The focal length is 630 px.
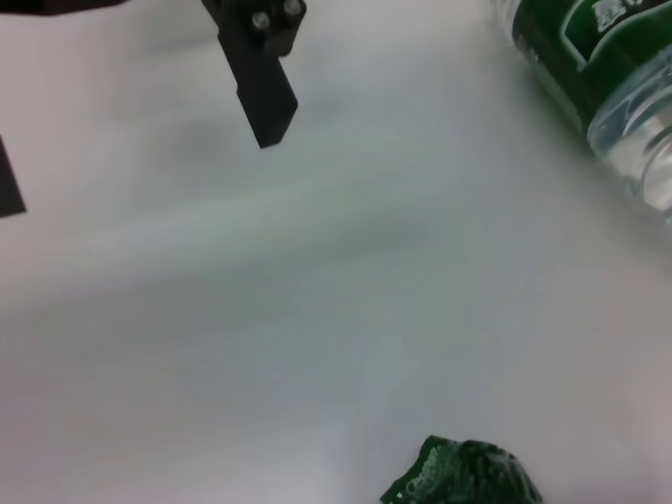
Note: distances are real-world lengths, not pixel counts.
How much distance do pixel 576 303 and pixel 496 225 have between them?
41 mm

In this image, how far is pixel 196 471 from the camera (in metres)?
0.215

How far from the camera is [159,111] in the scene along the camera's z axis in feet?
0.939

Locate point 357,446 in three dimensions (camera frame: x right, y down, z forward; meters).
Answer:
(0.005, 0.065, 0.214)

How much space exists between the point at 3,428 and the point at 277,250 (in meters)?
0.117

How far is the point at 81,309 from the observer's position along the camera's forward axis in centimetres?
24.8

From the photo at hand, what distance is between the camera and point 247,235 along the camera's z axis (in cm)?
25.4

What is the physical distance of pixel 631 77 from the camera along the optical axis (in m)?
0.203

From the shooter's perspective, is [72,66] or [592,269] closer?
[592,269]

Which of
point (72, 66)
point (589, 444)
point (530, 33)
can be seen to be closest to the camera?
point (589, 444)

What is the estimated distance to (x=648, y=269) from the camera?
0.230 m

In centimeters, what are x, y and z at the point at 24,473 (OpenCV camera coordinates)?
(-11.0, 7.6, 22.2)

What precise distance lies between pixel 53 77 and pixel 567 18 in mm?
228

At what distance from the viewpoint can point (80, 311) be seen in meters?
0.247

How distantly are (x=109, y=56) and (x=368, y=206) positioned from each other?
15.0 cm

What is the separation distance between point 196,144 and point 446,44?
0.119 m

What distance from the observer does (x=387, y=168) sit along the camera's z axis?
0.856 ft

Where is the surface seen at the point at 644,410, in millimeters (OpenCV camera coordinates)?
(98, 51, 210)

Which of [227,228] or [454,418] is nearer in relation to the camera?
[454,418]

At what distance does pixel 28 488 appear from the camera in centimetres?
22.0

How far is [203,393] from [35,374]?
0.214 ft

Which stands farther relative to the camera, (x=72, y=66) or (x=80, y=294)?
(x=72, y=66)

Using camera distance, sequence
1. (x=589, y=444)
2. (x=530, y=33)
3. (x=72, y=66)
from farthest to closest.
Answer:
(x=72, y=66) → (x=530, y=33) → (x=589, y=444)
